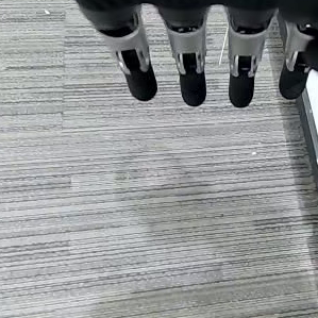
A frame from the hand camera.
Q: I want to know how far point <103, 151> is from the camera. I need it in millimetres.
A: 673 millimeters.
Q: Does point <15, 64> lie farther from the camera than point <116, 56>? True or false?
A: True.
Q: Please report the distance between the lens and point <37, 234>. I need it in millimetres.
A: 622 millimeters.
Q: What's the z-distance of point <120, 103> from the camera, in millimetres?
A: 714 millimeters.
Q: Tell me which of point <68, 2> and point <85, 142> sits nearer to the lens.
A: Point <85, 142>.
